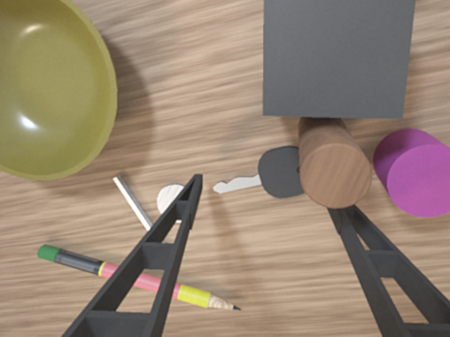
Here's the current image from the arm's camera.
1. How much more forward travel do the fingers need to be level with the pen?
0.6 centimeters
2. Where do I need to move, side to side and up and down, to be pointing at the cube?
right 2.3 centimeters / up 7.3 centimeters
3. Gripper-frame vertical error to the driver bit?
down 2.0 centimeters
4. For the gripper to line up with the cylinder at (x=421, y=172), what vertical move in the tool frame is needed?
up 1.9 centimeters
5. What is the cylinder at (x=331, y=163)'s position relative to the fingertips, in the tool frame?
right 1.9 centimeters / up 3.7 centimeters / back 5.8 centimeters
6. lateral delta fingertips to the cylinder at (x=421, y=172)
right 6.5 centimeters
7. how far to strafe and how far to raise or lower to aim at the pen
left 7.0 centimeters / down 7.0 centimeters
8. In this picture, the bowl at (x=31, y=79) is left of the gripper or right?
left
